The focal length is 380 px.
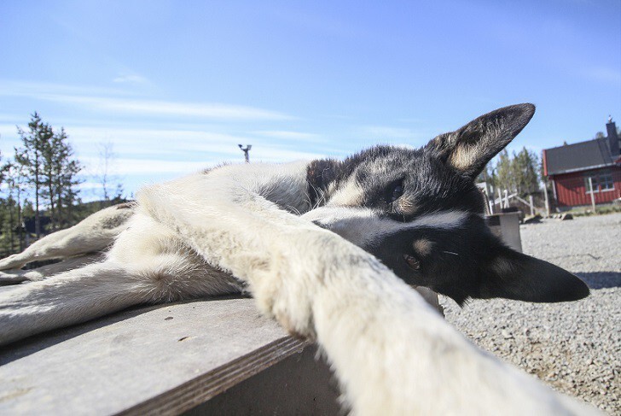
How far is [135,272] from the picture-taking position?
2316 mm

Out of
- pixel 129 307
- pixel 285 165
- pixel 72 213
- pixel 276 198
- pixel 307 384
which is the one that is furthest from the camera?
pixel 72 213

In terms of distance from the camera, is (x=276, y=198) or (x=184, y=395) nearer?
(x=184, y=395)

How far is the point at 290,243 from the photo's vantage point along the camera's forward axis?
1.28m

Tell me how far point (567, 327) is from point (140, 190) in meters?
5.91

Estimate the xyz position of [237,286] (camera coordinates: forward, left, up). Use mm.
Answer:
(2170, 416, -448)

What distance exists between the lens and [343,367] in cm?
89

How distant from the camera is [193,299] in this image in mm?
2287

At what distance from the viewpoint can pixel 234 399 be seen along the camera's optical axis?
1267 mm

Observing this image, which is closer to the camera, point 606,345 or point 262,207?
point 262,207

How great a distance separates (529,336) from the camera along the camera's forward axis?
529 centimetres

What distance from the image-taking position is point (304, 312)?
106 cm

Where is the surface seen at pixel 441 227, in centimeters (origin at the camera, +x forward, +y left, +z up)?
(251, -86, -13)

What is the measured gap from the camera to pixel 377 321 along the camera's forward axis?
0.89 m

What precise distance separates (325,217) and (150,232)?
1.21 metres

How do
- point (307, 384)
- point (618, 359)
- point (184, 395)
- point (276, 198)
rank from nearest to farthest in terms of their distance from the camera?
point (184, 395) → point (307, 384) → point (276, 198) → point (618, 359)

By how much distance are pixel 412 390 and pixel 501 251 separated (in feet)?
6.97

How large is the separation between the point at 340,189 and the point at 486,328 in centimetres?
425

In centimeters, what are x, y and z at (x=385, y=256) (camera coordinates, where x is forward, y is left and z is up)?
(227, -45, -29)

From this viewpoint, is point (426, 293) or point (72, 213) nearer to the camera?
point (426, 293)

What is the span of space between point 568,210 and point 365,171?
139ft

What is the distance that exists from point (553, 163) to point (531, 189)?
961cm

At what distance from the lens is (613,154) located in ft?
127
